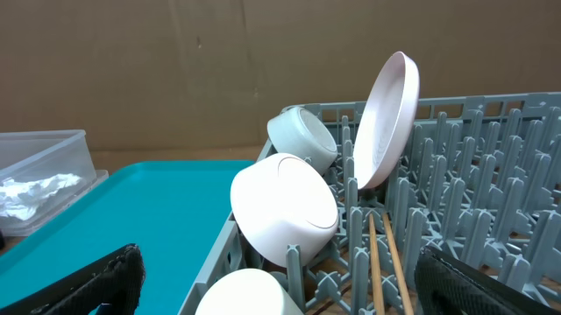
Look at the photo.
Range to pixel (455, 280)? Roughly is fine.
3 inches
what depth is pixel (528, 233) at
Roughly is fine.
12 inches
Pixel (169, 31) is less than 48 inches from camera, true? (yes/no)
Yes
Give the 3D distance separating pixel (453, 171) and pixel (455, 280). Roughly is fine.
17 inches
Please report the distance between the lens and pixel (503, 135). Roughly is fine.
19 inches
